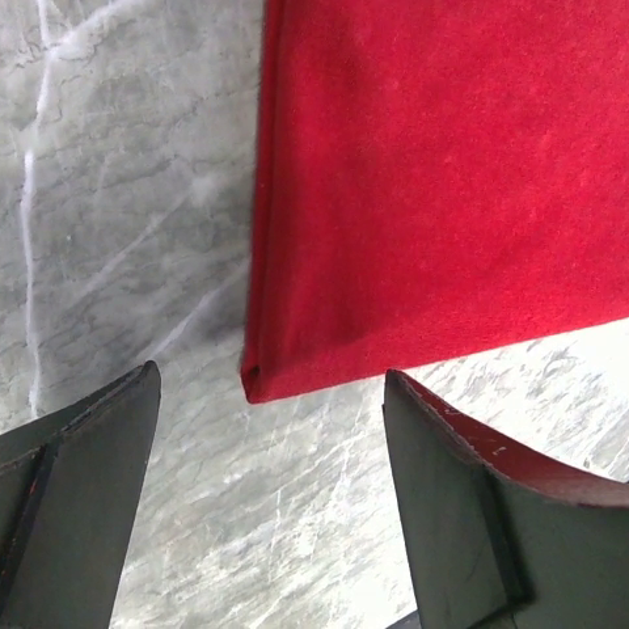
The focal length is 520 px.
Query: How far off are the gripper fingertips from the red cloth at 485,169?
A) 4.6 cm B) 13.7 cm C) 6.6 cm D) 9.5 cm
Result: D)
